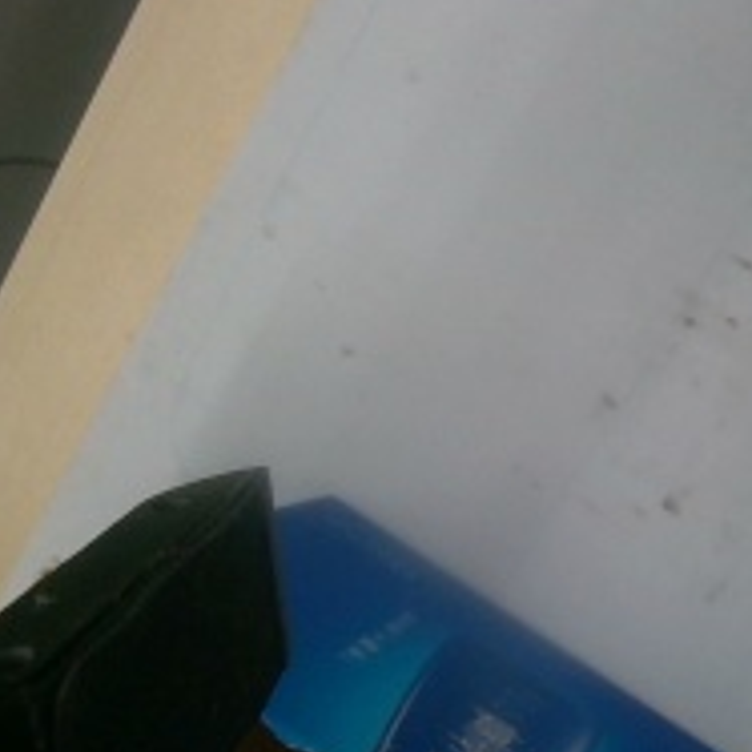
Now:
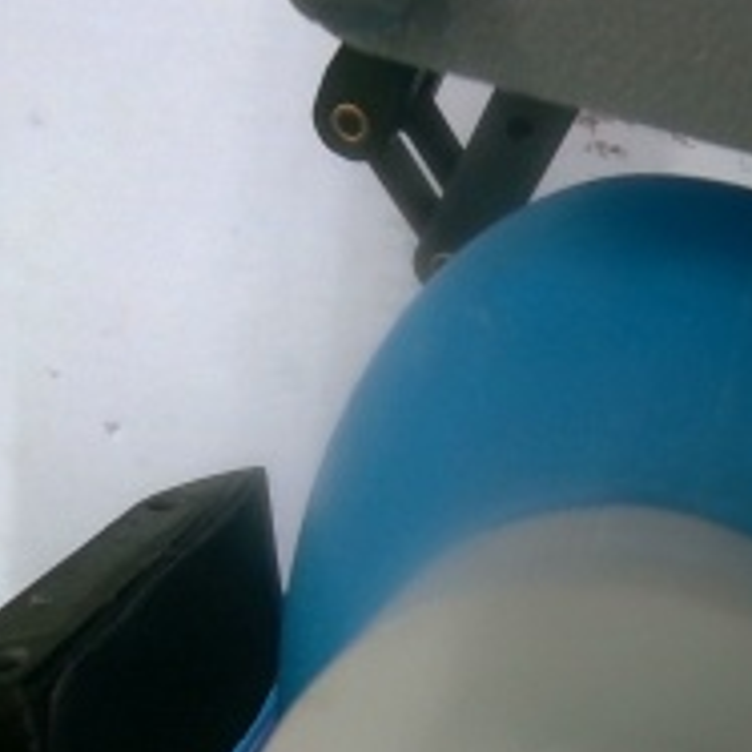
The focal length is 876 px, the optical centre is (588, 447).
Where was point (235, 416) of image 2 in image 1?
[460, 389]
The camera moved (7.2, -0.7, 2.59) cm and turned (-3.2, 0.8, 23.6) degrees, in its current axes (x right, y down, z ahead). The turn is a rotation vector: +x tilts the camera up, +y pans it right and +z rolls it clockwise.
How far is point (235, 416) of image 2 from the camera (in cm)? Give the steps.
Same point in image 1: (460, 389)
Lens distortion: small
With the camera's turn undone = (460, 389) rotated by (3.2, -0.8, -23.6) degrees = (425, 400)
Shift in x = 425 - 235 = 190 px
Pixels from centre = 425 - 588 = -163 px
Depth = (focal length × move right - pixels from centre × move ahead) / shift = (876 × 7.2 - (-163) × 2.59) / 190 = (6307.2 - (-422.17)) / 190 = 6729.37 / 190 = 35.4 cm
